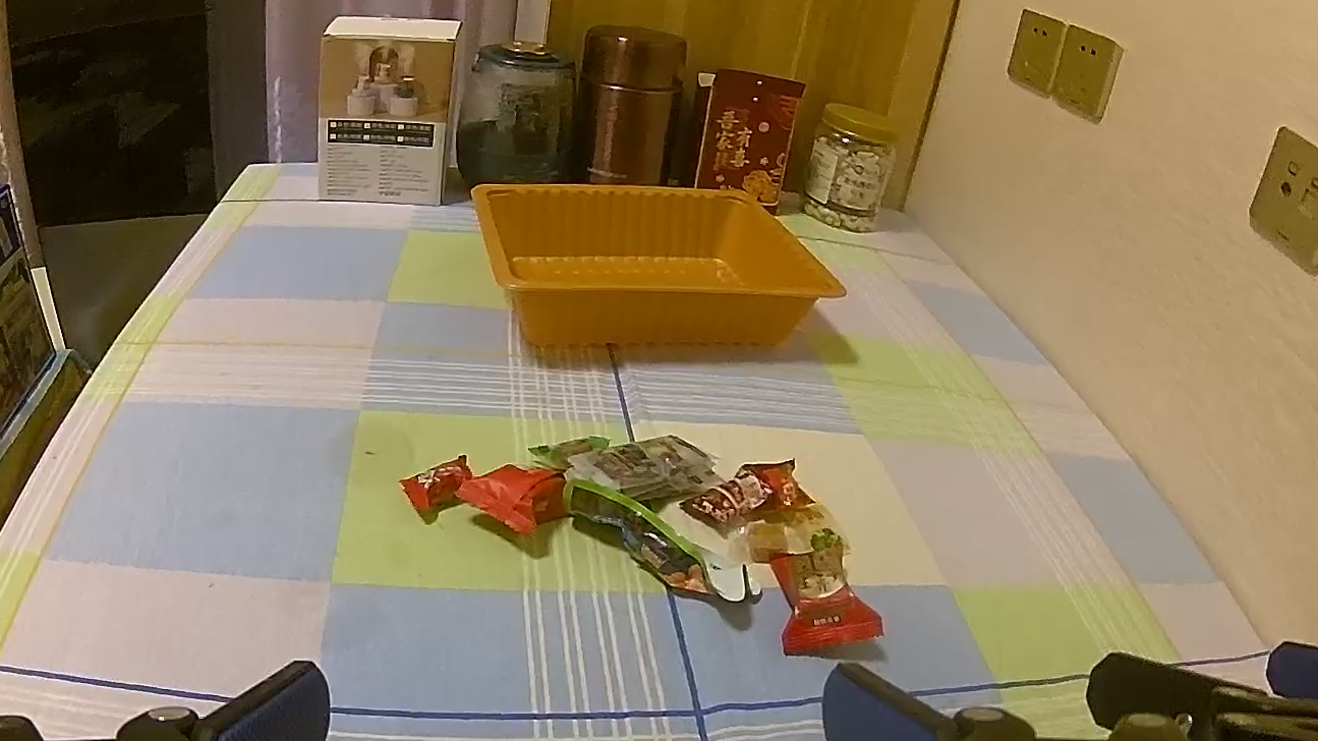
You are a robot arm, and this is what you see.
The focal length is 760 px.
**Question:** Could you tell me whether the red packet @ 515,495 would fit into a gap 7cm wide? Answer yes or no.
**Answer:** yes

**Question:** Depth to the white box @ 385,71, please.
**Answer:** 65.6cm

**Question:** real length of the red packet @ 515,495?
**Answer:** 6.0cm

